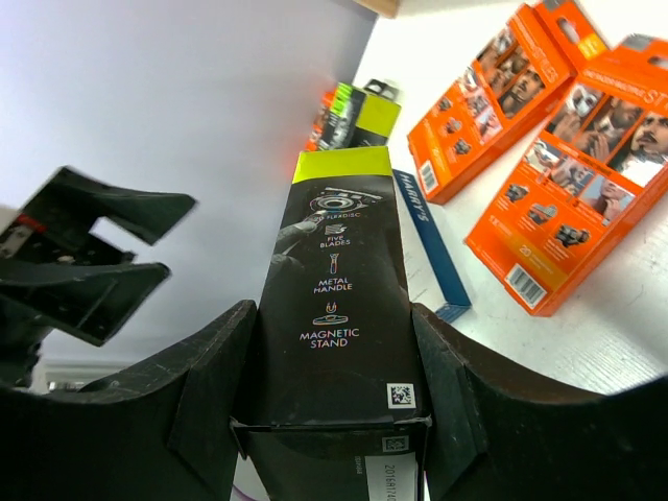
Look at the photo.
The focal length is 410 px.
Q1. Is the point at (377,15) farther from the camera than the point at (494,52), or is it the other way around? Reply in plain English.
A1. It would be the point at (377,15).

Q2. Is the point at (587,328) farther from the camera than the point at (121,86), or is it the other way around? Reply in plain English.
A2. It would be the point at (121,86).

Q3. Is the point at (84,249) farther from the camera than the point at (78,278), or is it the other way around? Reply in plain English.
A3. It would be the point at (84,249).

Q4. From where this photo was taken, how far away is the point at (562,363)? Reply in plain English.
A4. The point at (562,363) sits about 0.308 meters away.

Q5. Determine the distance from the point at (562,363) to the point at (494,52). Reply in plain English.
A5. My estimate is 0.283 meters.

